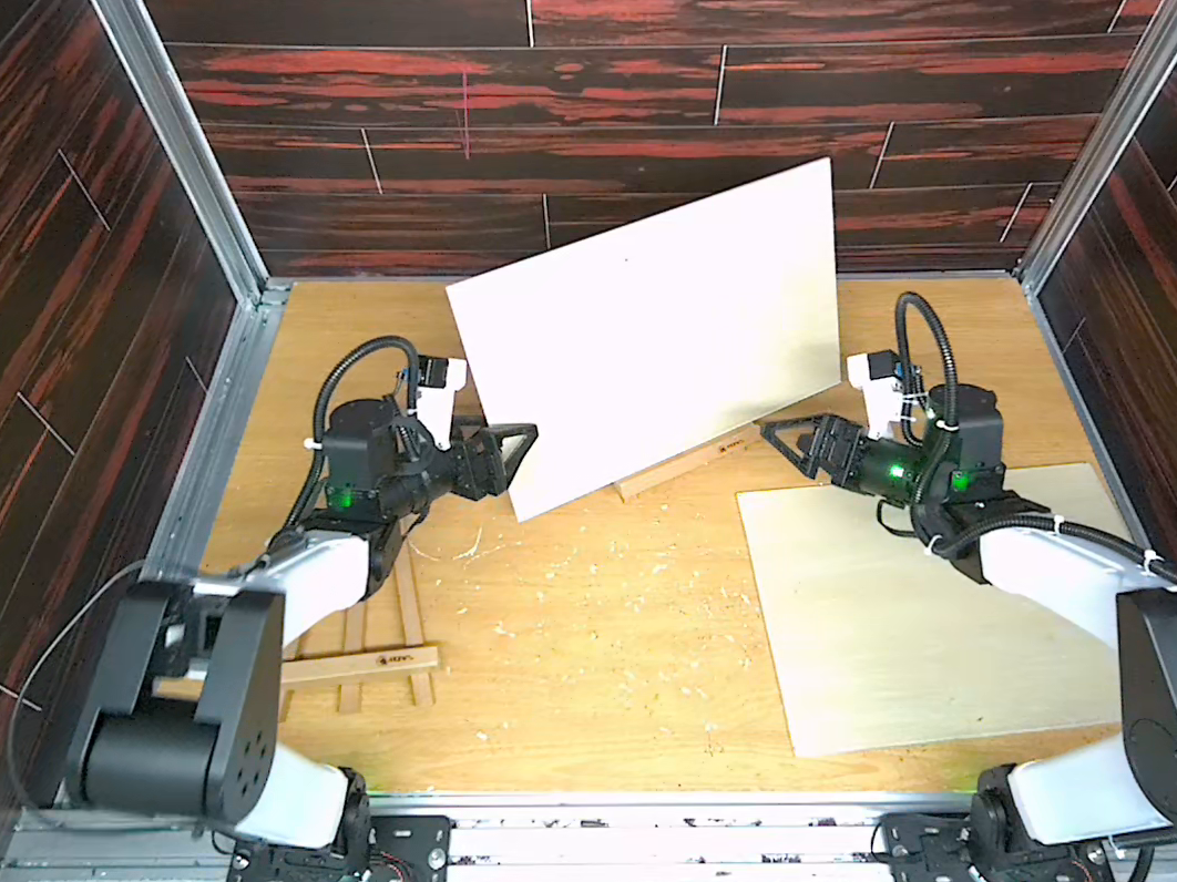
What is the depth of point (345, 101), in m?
1.006
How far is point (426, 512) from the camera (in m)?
0.808
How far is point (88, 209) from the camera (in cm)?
88.1
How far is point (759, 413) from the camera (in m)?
1.010
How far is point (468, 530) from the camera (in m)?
0.965
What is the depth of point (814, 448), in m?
0.787
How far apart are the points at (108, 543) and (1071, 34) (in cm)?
124.5
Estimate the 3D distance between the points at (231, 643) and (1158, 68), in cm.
112.3
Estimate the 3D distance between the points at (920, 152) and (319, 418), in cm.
82.6
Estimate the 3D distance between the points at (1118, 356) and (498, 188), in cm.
84.2
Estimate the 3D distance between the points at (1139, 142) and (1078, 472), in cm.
42.3
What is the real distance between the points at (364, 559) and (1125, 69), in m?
1.030
